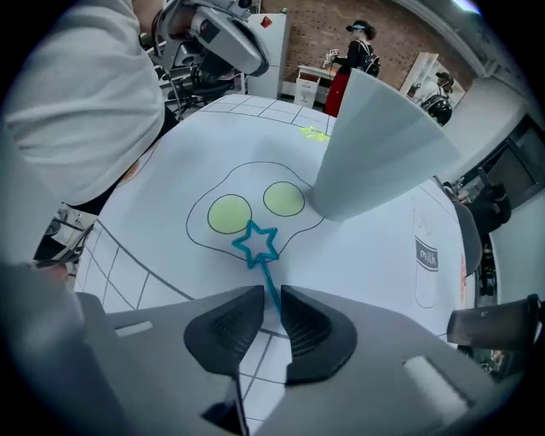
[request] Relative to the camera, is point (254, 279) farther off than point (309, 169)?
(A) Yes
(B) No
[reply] (B)
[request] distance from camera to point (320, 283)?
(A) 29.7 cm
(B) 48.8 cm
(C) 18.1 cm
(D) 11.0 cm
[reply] (D)
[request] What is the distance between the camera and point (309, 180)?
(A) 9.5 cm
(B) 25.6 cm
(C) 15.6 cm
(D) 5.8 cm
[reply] (C)
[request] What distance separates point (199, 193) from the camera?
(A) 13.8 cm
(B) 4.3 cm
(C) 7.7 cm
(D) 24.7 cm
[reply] (A)
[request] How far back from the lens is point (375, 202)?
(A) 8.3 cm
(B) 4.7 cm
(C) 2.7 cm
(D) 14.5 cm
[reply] (A)
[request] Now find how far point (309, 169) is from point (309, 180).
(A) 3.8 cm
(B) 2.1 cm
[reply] (B)
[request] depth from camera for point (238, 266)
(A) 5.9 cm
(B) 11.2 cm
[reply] (B)
